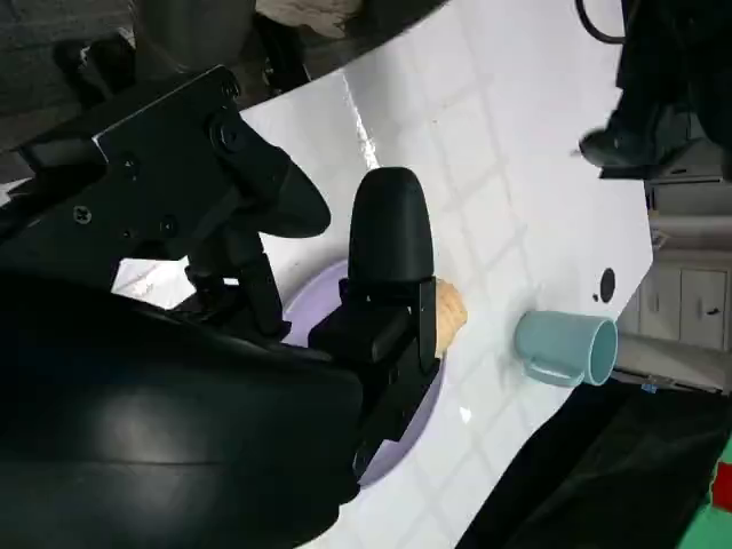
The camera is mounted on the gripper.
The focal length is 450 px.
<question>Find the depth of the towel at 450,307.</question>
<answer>431 millimeters</answer>
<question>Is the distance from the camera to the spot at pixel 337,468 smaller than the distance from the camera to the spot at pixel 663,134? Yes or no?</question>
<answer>yes</answer>
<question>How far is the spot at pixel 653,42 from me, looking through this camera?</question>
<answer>269 millimeters</answer>
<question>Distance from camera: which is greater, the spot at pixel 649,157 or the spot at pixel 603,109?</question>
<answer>the spot at pixel 603,109</answer>
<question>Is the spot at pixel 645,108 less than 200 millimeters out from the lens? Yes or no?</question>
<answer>no</answer>
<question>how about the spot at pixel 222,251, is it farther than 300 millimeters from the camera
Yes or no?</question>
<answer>no</answer>
